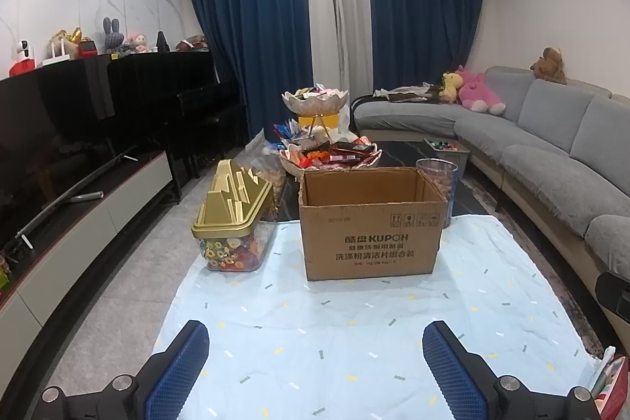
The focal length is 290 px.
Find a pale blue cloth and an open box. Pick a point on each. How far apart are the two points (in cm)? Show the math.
Pale blue cloth: pixel (319, 348), depth ≈ 39.6 cm
Open box: pixel (368, 225), depth ≈ 44.2 cm
Gap across the image ≈ 19.3 cm
Depth gap = 44.2 - 39.6 = 4.6 cm
Distance = sqrt(gap across the image^2 + depth gap^2) = sqrt(19.3^2 + 4.6^2) = 19.8 cm
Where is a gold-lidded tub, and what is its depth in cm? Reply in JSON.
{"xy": [235, 225], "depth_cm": 49.5}
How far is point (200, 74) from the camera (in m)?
2.239
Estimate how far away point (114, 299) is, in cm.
108.3
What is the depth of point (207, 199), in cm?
49.1
